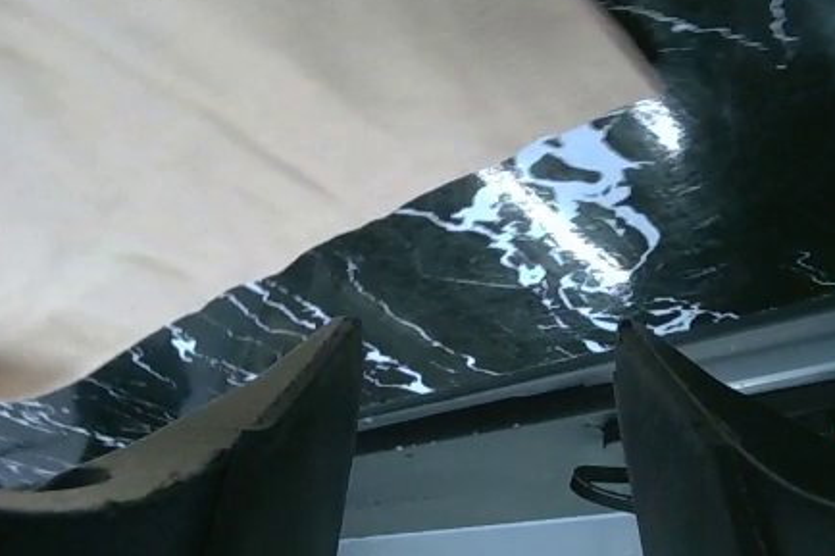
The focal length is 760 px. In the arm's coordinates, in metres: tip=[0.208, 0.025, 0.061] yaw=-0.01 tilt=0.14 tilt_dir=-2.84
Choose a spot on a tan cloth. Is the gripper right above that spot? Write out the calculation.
Tan cloth: pixel (201, 16)
Going straight down, the gripper lands at: (514, 146)
Gap right in the image ≈ -0.067 m
Gap up in the image ≈ 0.033 m
Image right, in the arm's axes = (cos(yaw), sin(yaw)) = (cos(-0.01), sin(-0.01)) = (1.000, -0.010)
Image up, in the arm's axes = (-sin(yaw), cos(yaw)) = (0.010, 1.000)
Move = gap right × image right + gap up × image up = -0.067 × (1.000, -0.010) + 0.033 × (0.010, 1.000) = (-0.067, 0.034) m
Target = tip + move = (0.208, 0.025) + (-0.067, 0.034) = (0.141, 0.059) m
Distance to move = √((-0.067)² + 0.034²) = 0.075 m
Lined up (within 0.02 m)? 0.075 ≥ 0.02, so no
